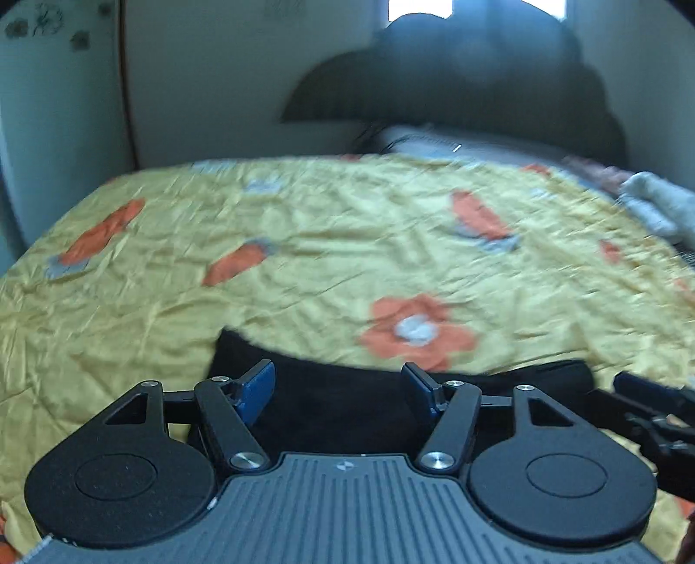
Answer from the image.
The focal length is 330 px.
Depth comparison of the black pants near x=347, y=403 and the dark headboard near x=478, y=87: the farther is the dark headboard.
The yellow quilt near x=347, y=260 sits 342 mm from the camera.
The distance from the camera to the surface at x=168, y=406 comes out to 86 mm.
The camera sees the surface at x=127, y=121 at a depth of 1051 mm.
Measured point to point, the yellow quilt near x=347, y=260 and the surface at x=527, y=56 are 1485 mm apart.
